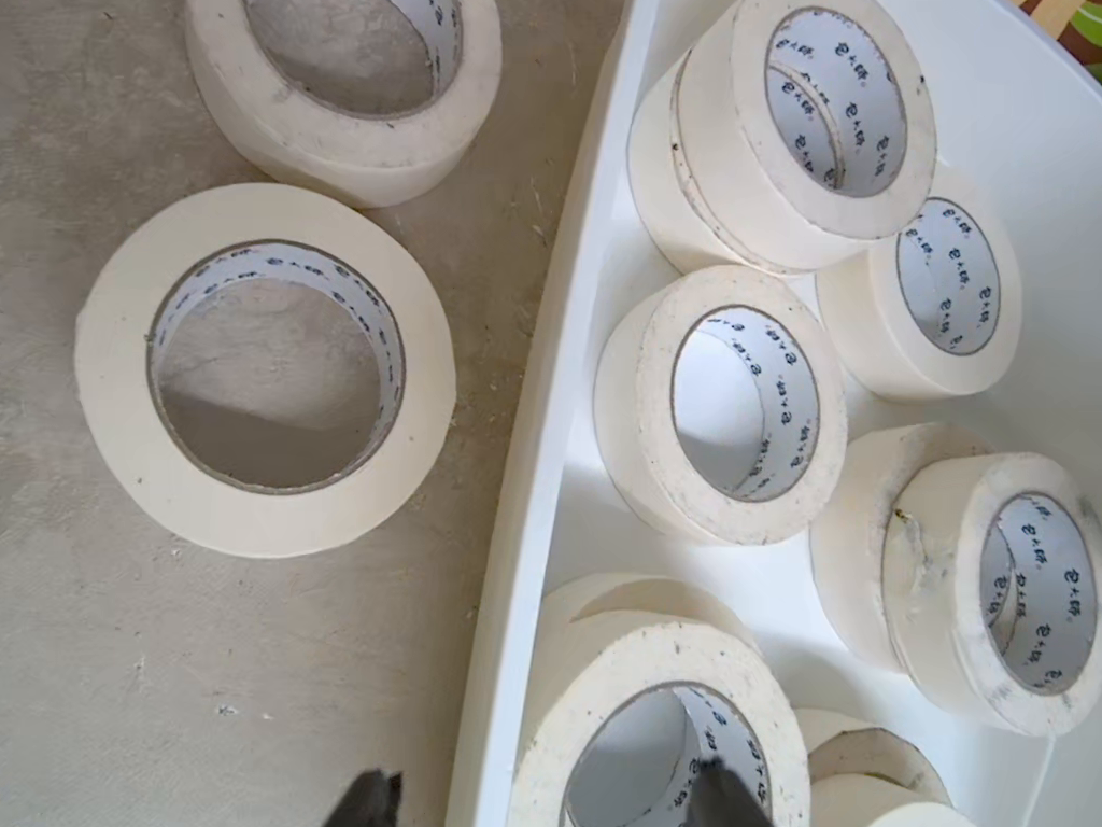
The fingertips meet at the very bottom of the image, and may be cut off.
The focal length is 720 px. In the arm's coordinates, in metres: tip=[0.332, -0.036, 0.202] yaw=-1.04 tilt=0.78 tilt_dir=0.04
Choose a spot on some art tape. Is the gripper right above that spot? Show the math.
Art tape: at (724, 306)
Where the gripper would land: (333, 655)
Error right in the image ~ 0.150 m
Error up in the image ~ 0.133 m
Image right, in the arm's axes = (cos(yaw), sin(yaw)) = (cos(-1.04), sin(-1.04)) = (0.506, -0.862)
Image up, in the arm's axes = (-sin(yaw), cos(yaw)) = (0.862, 0.506)
Move = error right * image right + error up * image up = 0.150 * (0.506, -0.862) + 0.133 * (0.862, 0.506) = (0.191, -0.062) m
Goal = tip + move = (0.332, -0.036) + (0.191, -0.062) = (0.523, -0.098) m
Length of the move = sqrt(0.191**2 + (-0.062)**2) = 0.201 m
Lined up (within 0.02 m)? 0.201 >= 0.02, so no
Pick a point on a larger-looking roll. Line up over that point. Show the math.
Larger-looking roll: at (781, 144)
Where the gripper would land: (333, 655)
Error right in the image ~ 0.151 m
Error up in the image ~ 0.185 m
Image right, in the arm's axes = (cos(yaw), sin(yaw)) = (cos(-1.04), sin(-1.04)) = (0.506, -0.862)
Image up, in the arm's axes = (-sin(yaw), cos(yaw)) = (0.862, 0.506)
Move = error right * image right + error up * image up = 0.151 * (0.506, -0.862) + 0.185 * (0.862, 0.506) = (0.236, -0.037) m
Goal = tip + move = (0.332, -0.036) + (0.236, -0.037) = (0.568, -0.073) m
Length of the move = sqrt(0.236**2 + (-0.037)**2) = 0.239 m
Lined up to begin with (within 0.02 m)? 0.239 >= 0.02, so no
